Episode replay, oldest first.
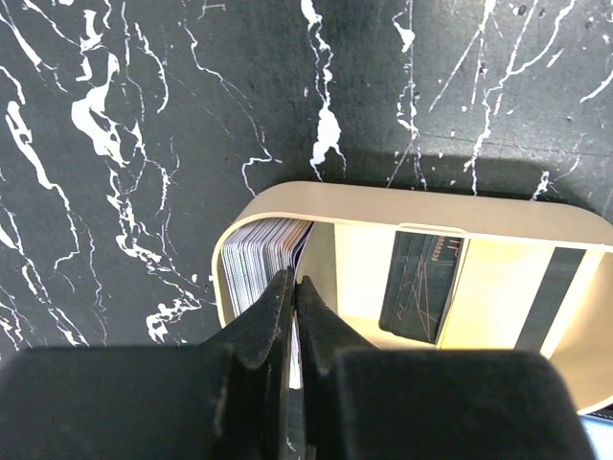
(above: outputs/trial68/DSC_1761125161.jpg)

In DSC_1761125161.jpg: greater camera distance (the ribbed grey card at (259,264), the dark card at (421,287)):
The dark card
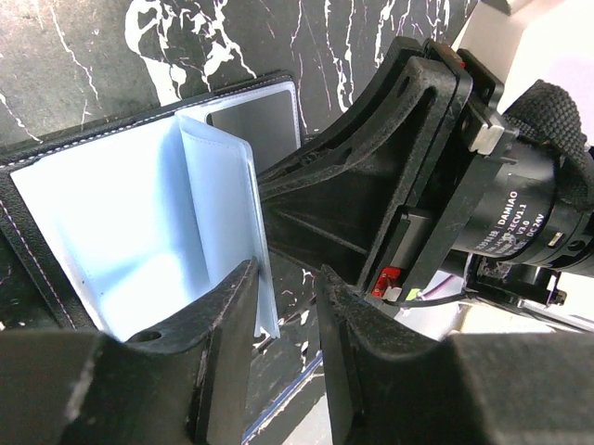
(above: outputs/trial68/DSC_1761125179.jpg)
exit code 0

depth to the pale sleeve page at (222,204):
15.7 cm
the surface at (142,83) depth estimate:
15.1 cm
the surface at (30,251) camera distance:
13.6 cm
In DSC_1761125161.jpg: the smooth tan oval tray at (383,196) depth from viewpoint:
16.6 cm
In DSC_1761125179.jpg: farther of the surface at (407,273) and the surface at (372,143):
The surface at (407,273)
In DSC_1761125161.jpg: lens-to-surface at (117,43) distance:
17.7 cm
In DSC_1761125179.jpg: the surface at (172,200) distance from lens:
17.2 cm
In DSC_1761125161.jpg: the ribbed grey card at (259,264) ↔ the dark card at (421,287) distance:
9.6 cm
